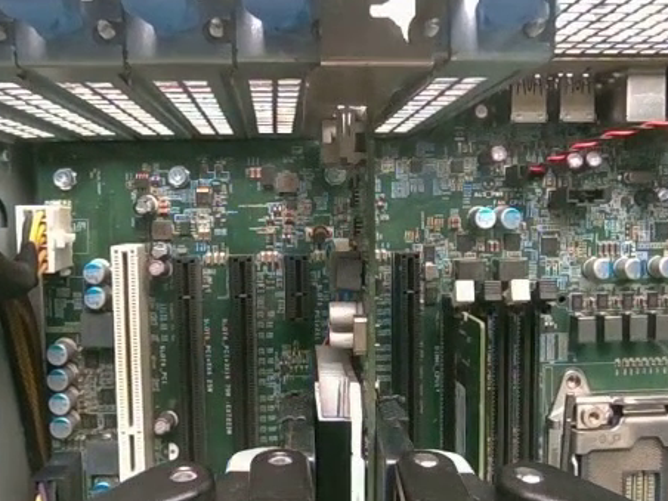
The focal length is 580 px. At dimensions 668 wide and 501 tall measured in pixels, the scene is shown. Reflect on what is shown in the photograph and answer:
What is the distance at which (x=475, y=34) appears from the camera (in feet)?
0.369

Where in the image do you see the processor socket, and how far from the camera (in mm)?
(642, 432), 231 mm

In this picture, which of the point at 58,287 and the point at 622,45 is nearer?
the point at 622,45

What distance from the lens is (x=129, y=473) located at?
204mm

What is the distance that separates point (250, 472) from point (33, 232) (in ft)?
0.399

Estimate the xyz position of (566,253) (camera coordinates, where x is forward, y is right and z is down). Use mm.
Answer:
(230, 90, 1)

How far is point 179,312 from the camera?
0.212 metres

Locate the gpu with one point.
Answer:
[336,387]

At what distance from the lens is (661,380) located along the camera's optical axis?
0.236 metres

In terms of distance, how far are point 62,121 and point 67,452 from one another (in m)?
0.124

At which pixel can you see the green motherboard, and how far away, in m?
(251,225), 0.217 m

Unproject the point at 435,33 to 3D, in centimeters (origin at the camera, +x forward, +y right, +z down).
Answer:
(11.2, 1.9, -4.2)

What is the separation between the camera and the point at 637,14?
0.498 ft

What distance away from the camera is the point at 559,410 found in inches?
9.11

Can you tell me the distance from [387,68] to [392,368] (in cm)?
13.5

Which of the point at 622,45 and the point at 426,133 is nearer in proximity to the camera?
the point at 622,45

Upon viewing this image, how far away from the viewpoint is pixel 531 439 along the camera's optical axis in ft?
0.752

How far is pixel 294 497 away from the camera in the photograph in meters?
0.095

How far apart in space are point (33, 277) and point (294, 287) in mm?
88

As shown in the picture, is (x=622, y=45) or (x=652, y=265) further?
(x=652, y=265)
